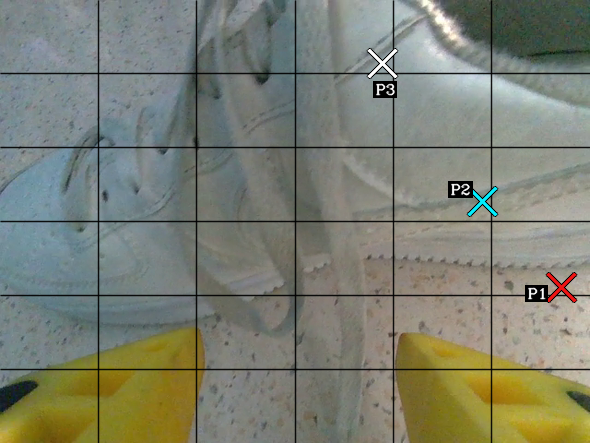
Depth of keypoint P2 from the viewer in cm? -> approx. 8.3 centimeters
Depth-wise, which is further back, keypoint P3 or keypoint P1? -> keypoint P1
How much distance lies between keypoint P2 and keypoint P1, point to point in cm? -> approx. 8.0 centimeters
